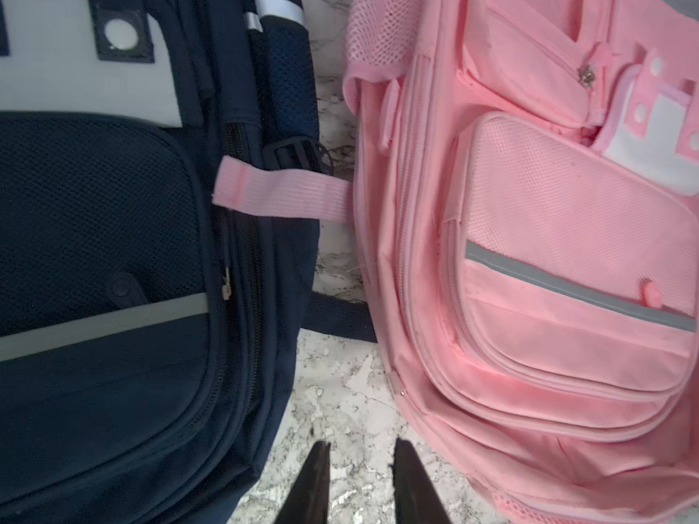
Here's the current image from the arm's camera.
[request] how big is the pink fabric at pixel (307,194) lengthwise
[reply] 74 millimetres.
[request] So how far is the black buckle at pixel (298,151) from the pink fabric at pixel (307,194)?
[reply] 24 millimetres.
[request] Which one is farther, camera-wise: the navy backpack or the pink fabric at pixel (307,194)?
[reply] The pink fabric.
